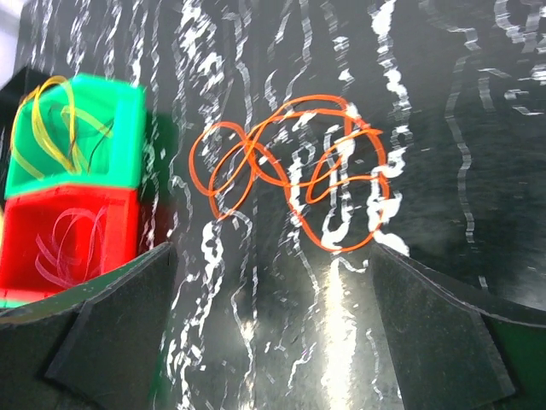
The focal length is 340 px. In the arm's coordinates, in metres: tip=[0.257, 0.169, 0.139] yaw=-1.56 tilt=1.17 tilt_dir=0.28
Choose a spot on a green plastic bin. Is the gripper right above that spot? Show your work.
Green plastic bin: at (113, 102)
Going straight down, the gripper lands at: (363, 264)
Offset right in the image ≈ -0.267 m
Offset up in the image ≈ 0.196 m
Image right, in the arm's axes = (cos(yaw), sin(yaw)) = (cos(-1.56), sin(-1.56)) = (0.011, -1.000)
Image up, in the arm's axes = (-sin(yaw), cos(yaw)) = (1.000, 0.011)
Move = offset right * image right + offset up * image up = -0.267 * (0.011, -1.000) + 0.196 * (1.000, 0.011) = (0.193, 0.269) m
Target = tip + move = (0.257, 0.169) + (0.193, 0.269) = (0.450, 0.438) m
Distance to move = sqrt(0.193^2 + 0.269^2) = 0.331 m
Lined up (within 0.02 m)? 0.331 >= 0.02, so no
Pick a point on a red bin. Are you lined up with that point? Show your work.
Red bin: at (69, 234)
Going straight down, the gripper lands at: (363, 264)
Offset right in the image ≈ -0.399 m
Offset up in the image ≈ 0.054 m
Image right, in the arm's axes = (cos(yaw), sin(yaw)) = (cos(-1.56), sin(-1.56)) = (0.011, -1.000)
Image up, in the arm's axes = (-sin(yaw), cos(yaw)) = (1.000, 0.011)
Move = offset right * image right + offset up * image up = -0.399 * (0.011, -1.000) + 0.054 * (1.000, 0.011) = (0.050, 0.400) m
Target = tip + move = (0.257, 0.169) + (0.050, 0.400) = (0.307, 0.569) m
Distance to move = sqrt(0.050^2 + 0.400^2) = 0.403 m
Lined up (within 0.02 m)? 0.403 >= 0.02, so no
